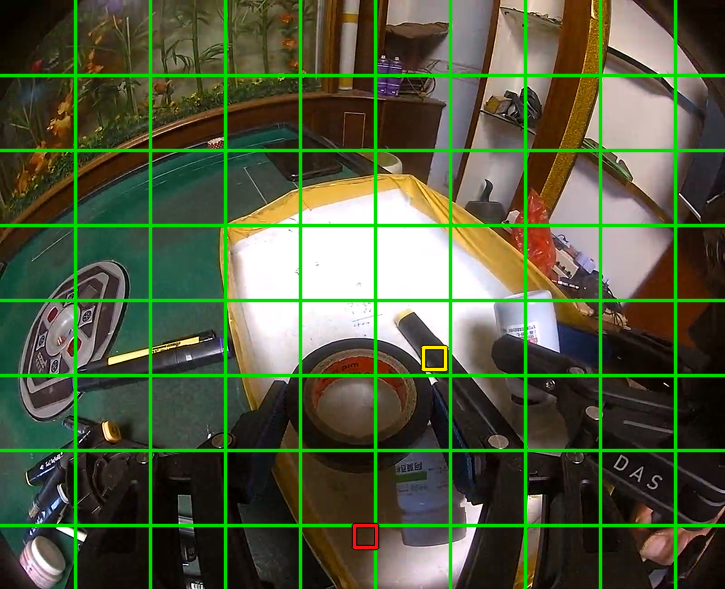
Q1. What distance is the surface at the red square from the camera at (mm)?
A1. The surface at the red square sits about 107 mm away.

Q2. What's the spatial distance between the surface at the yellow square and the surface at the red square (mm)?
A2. Approximately 111 mm.

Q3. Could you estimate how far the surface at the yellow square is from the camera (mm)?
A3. The surface at the yellow square sits about 164 mm away.

